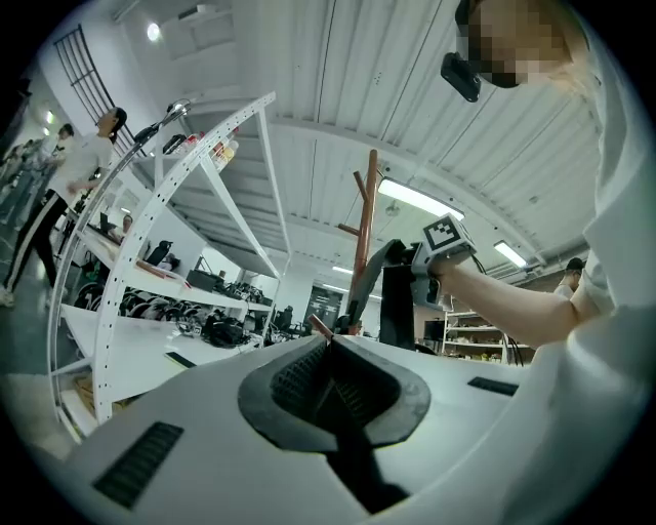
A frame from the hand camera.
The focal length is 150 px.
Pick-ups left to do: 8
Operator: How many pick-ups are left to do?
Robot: 8 pick-ups
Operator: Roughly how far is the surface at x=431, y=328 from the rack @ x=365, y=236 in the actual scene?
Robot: around 18.9 feet
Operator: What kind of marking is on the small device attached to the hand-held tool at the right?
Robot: It has a black-and-white square marker pattern, like a blocky code.
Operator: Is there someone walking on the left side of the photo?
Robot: Yes, there is.
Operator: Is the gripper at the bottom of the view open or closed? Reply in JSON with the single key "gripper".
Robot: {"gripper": "closed"}
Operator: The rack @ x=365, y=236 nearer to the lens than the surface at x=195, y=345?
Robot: yes
